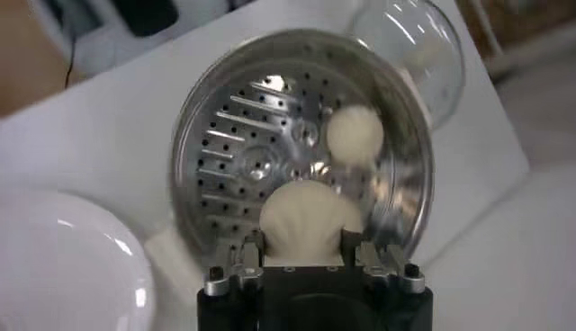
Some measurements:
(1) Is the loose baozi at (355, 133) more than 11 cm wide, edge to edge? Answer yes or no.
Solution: No.
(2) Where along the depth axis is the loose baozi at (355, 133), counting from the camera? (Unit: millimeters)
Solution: 357 mm.
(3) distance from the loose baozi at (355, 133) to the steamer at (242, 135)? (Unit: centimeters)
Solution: 14 cm.
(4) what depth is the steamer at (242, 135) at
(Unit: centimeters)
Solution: 36 cm.
